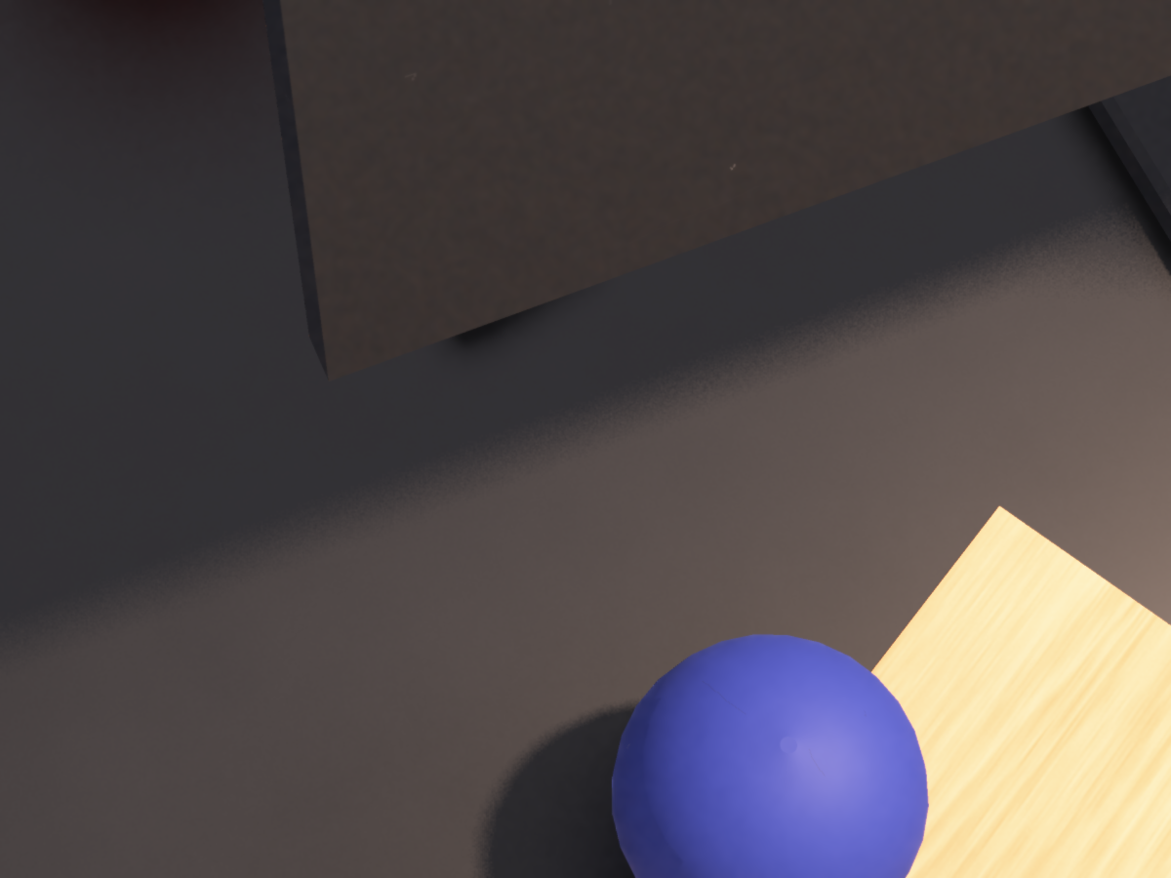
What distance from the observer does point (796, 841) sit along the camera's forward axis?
392mm

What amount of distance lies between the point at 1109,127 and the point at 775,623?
138mm

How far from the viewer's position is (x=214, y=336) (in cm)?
48.6

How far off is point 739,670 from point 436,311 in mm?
102

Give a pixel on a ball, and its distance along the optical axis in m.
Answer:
(769,769), 0.393 m

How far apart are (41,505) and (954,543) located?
18.4 cm

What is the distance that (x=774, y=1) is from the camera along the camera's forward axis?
0.987 ft

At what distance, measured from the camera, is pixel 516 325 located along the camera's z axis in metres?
0.491

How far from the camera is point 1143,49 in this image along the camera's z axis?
35.9cm

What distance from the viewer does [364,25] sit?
268mm

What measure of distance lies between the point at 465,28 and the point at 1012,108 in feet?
0.374

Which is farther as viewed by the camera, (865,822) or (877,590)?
(877,590)

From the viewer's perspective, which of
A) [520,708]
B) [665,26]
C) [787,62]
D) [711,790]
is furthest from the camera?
[520,708]

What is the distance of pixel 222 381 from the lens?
482 mm

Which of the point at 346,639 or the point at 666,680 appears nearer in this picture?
the point at 666,680

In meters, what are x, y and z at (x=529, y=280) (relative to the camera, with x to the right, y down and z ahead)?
(-0.008, -0.023, 0.341)

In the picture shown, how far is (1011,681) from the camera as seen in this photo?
0.462 meters

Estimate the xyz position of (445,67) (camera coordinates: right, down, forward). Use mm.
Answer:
(-17, -45, 282)
